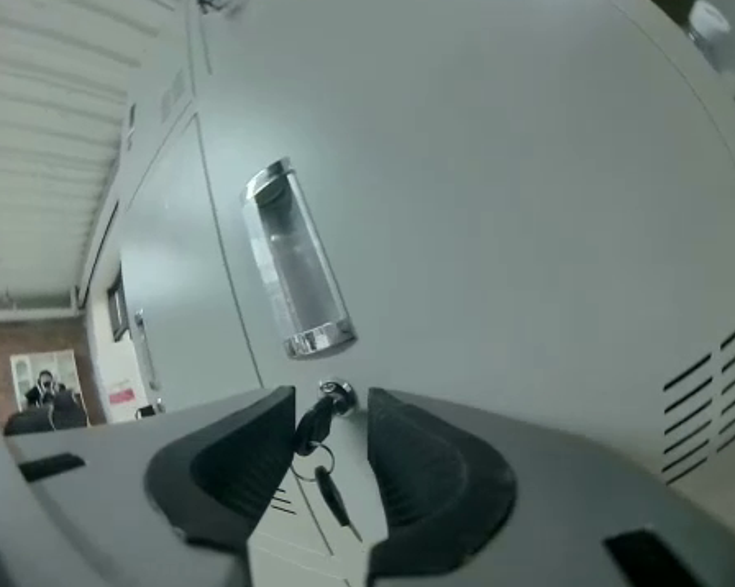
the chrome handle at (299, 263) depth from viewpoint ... 0.121 m
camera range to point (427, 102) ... 0.093 m
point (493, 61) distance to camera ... 0.079 m
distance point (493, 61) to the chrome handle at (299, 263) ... 0.133 m
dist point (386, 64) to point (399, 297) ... 0.117 m
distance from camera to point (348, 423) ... 0.130 m
